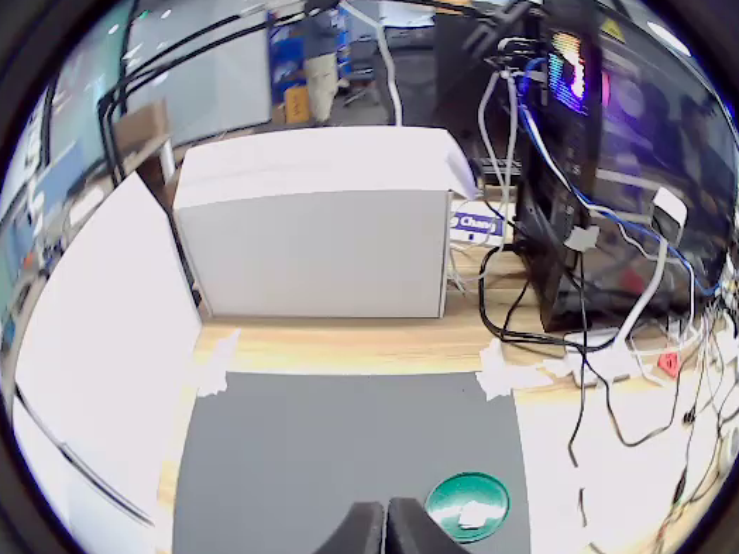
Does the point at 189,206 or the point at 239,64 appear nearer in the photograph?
the point at 189,206

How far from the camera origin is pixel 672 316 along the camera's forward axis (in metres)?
0.462

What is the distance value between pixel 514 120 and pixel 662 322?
0.407 m

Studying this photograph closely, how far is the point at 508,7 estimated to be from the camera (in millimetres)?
326

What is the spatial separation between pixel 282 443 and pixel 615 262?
46.0 cm

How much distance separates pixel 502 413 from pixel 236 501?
0.315 m

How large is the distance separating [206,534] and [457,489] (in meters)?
0.281

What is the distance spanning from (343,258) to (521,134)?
0.304 metres

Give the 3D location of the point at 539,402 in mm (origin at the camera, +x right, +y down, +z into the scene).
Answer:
(197, 145, 407)

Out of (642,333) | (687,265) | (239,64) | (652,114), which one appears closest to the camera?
(652,114)

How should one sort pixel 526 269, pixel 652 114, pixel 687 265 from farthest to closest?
pixel 526 269, pixel 687 265, pixel 652 114

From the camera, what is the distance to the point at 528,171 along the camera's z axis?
51.1 centimetres

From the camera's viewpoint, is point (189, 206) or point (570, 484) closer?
point (570, 484)

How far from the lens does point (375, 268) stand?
19.10 inches

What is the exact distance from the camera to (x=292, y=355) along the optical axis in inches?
19.69

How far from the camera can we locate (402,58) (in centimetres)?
161.0

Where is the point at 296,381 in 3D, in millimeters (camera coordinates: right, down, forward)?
(-88, 126, 467)

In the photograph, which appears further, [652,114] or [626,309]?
[626,309]

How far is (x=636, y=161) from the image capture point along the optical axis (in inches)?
12.16

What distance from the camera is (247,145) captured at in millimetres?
441

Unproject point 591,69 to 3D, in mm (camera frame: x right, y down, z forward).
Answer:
(219, -214, 263)

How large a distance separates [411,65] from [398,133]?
4.732 feet

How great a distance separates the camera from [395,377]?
463mm
